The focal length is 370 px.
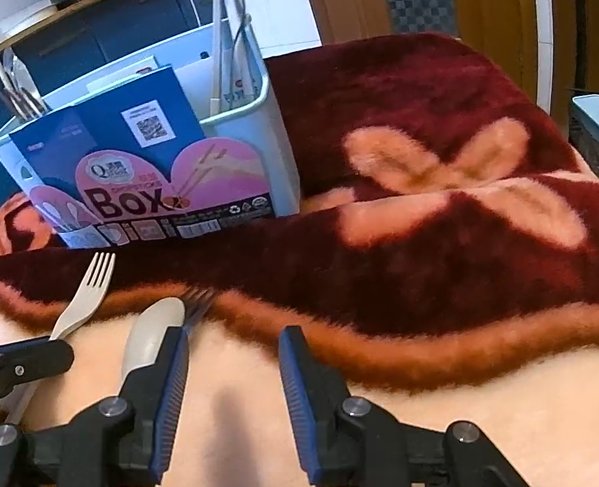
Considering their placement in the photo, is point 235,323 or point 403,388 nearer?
point 403,388

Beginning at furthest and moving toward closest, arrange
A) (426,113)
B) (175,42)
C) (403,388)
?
1. (426,113)
2. (175,42)
3. (403,388)

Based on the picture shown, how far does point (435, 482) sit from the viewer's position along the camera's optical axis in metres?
0.070

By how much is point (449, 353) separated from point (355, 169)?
0.153 meters

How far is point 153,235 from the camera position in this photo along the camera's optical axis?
22.6 centimetres

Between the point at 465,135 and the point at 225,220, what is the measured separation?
0.178 m

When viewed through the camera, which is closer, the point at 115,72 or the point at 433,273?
the point at 433,273

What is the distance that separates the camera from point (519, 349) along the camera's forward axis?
12.8 centimetres

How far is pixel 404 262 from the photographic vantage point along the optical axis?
172mm

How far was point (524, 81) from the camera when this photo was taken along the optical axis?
3.696ft

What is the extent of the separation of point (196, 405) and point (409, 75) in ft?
1.057

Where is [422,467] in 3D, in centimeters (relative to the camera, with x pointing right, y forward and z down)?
(3.0, 7.1, 5.0)

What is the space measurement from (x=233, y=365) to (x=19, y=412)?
5.10 inches

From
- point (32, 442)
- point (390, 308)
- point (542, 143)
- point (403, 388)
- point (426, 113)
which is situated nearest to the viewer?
point (32, 442)

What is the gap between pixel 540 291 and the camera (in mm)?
142

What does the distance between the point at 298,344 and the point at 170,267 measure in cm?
12.2

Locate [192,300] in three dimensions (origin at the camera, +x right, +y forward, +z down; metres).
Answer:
(-0.054, 0.183, 0.030)

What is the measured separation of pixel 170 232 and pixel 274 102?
103 millimetres

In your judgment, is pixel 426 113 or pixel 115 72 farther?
pixel 426 113

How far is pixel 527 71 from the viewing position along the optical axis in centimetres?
109.5

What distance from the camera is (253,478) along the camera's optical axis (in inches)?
4.56

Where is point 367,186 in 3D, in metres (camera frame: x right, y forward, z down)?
(0.046, 0.246, -0.038)

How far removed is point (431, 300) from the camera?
0.506 feet
